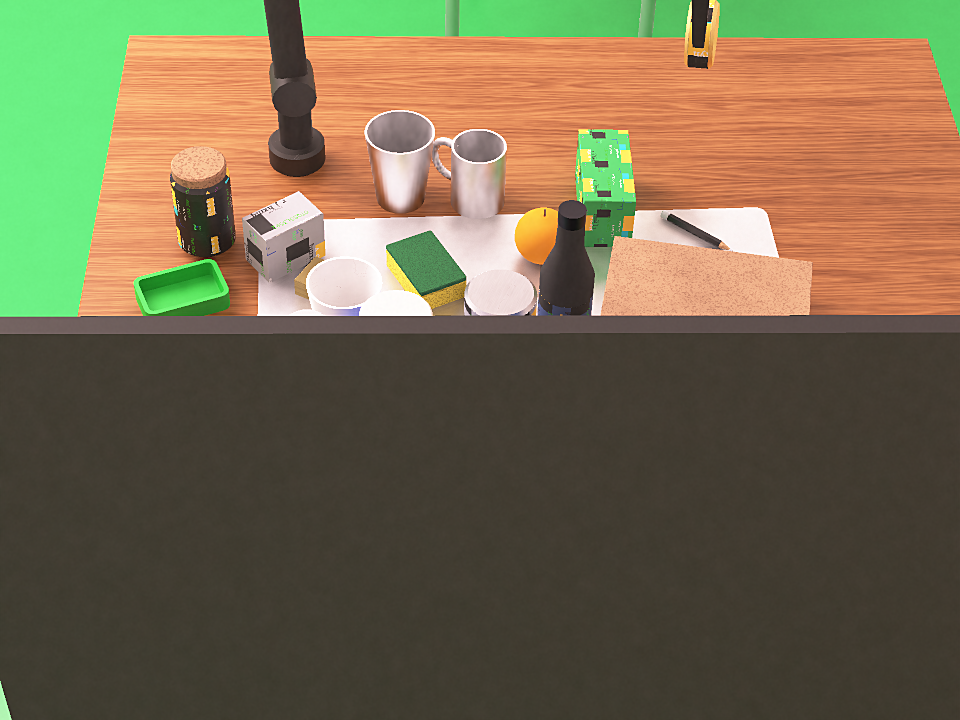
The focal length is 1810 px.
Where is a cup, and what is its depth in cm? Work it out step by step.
Position in the image: (400, 158)
Edge pixels: (400, 110), (400, 213)
Size in the image = 213 - 110 = 103 px
Physical size ≈ 12.6 cm
Depth = focal length × physical size / size in the image = 1810 × 12.6 / 103 = 221.4 cm
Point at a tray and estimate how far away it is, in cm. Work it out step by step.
Position in the image: (183, 291)
Edge pixels: (138, 304), (225, 282)
Size in the image = √((225 - 138)² + (304 - 282)²) = 90 px
Physical size ≈ 10.6 cm
Depth = focal length × physical size / size in the image = 1810 × 10.6 / 90 = 213.2 cm
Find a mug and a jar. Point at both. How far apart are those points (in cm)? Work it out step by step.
Mug: at (475, 172), depth ≈ 218.8 cm
Jar: at (202, 201), depth ≈ 211.1 cm
Difference across the image ≈ 32.2 cm
Depth difference = 218.8 - 211.1 = 7.7 cm
Total distance = √(difference across the image² + depth difference²) = √(32.2² + 7.7²) = 33.1 cm
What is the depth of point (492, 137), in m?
2.225
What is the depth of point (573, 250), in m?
1.929
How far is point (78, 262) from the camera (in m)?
3.270
